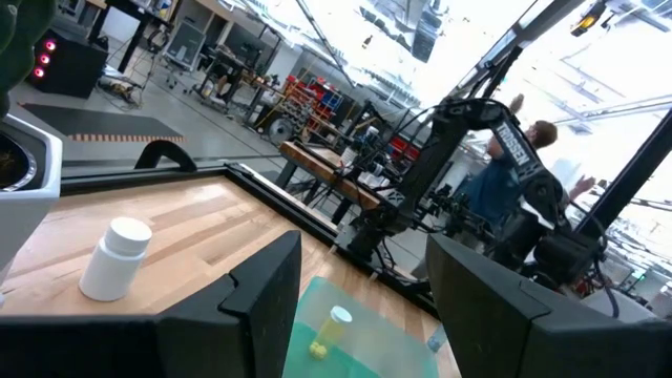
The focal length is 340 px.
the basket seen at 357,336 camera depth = 0.5 m
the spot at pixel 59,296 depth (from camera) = 0.3 m
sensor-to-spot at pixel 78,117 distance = 2.8 m
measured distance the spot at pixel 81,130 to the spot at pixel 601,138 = 5.2 m
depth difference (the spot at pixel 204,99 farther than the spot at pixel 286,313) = 5.0 m
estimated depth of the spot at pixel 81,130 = 2.6 m
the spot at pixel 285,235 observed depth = 0.1 m
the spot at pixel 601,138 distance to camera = 3.9 m
